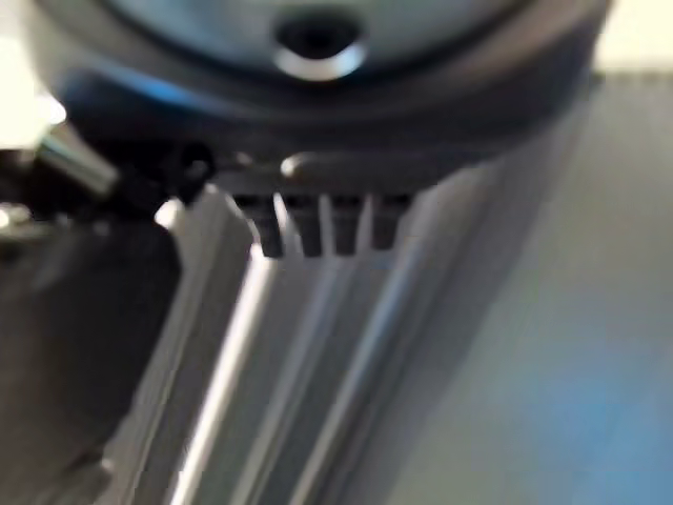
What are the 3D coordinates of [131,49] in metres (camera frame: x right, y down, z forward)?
(-0.030, -0.031, 0.046)

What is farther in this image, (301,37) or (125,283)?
(125,283)

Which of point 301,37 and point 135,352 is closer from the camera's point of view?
point 301,37

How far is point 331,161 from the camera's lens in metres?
0.062

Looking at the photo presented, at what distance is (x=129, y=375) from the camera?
76mm

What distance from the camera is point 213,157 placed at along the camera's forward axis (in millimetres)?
62

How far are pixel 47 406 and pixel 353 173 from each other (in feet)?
0.259

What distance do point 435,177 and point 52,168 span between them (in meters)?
0.077

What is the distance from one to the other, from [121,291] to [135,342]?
0.050ft

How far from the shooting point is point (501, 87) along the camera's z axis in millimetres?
49

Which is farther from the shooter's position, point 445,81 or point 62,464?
point 62,464

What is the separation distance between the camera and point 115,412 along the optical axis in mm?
78

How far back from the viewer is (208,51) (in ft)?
0.152

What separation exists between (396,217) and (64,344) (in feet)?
0.326

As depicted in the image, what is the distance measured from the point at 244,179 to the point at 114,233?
0.090 ft

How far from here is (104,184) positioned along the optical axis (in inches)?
2.45

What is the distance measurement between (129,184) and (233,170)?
0.021m

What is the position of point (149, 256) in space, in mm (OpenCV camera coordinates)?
(-39, -2, 67)

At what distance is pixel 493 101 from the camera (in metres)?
0.051

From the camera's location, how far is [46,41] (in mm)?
45

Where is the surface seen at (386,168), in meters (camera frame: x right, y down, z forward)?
(0.011, -0.019, 0.065)
